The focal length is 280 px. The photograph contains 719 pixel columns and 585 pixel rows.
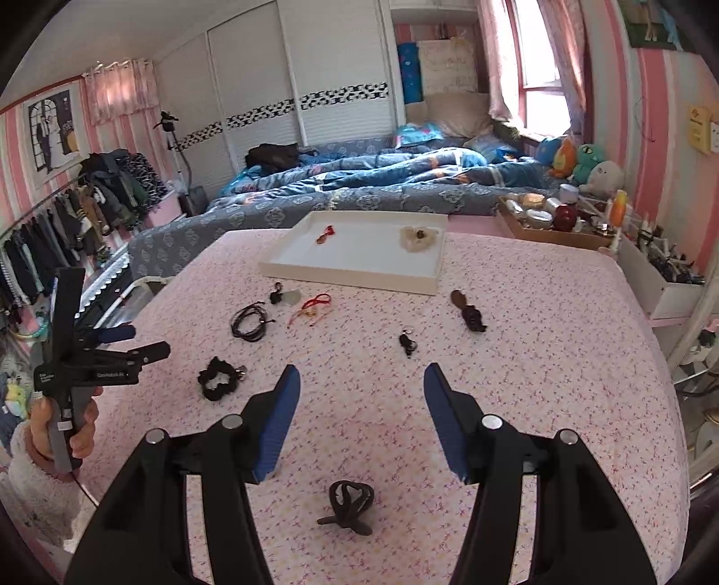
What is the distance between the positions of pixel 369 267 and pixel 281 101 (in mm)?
2780

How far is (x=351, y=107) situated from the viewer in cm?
224.0

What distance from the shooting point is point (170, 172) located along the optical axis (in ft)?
8.795

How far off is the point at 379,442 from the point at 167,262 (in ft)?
4.547

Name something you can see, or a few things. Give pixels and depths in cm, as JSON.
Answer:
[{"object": "small black charm", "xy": [407, 342], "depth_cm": 34.2}, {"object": "dark looped hair clip", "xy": [349, 503], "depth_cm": 19.8}, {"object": "brown wooden pendant", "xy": [468, 311], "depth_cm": 36.1}, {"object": "grey-blue bed", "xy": [360, 194], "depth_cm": 91.3}]

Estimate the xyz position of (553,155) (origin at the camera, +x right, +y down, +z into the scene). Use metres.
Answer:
(1.004, -0.731, 1.044)

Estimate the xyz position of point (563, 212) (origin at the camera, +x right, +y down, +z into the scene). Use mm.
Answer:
(505, -207, 530)

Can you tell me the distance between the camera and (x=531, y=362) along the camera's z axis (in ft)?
0.958

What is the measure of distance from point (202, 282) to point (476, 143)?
2.211 meters

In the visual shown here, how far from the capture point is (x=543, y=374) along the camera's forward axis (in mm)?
274

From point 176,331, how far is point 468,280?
20.46 inches

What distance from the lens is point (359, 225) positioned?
2.059 ft

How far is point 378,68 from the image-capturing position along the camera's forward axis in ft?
6.378

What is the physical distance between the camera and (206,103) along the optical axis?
2.272 metres

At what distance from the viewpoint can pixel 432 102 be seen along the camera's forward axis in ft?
6.939

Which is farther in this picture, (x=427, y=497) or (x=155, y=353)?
(x=155, y=353)

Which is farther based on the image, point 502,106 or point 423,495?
point 502,106

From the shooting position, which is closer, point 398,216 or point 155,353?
point 155,353
